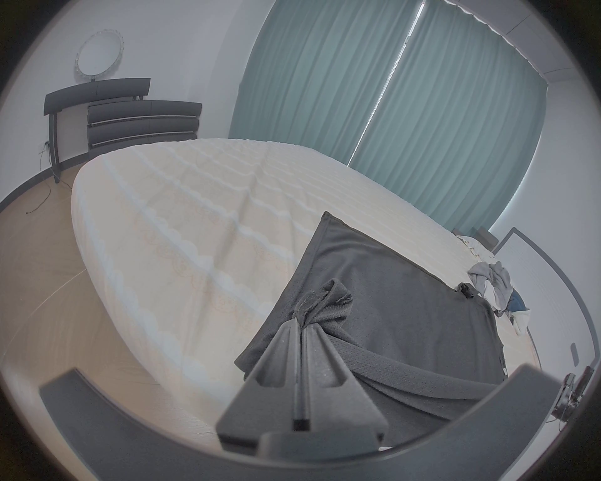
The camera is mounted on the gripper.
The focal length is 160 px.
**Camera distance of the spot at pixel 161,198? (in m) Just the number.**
0.190

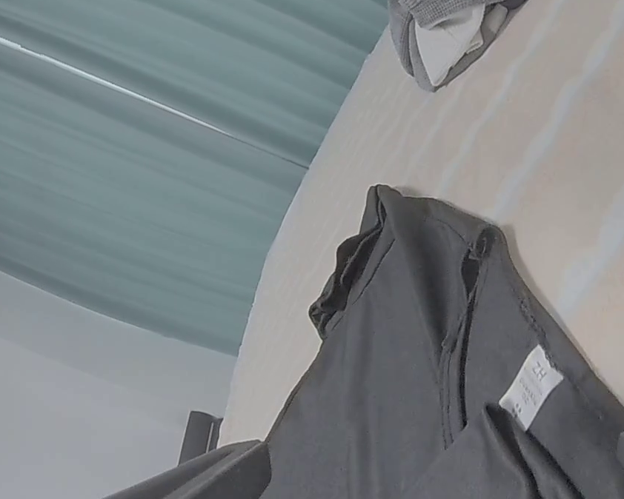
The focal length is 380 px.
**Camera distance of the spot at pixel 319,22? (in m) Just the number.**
1.427

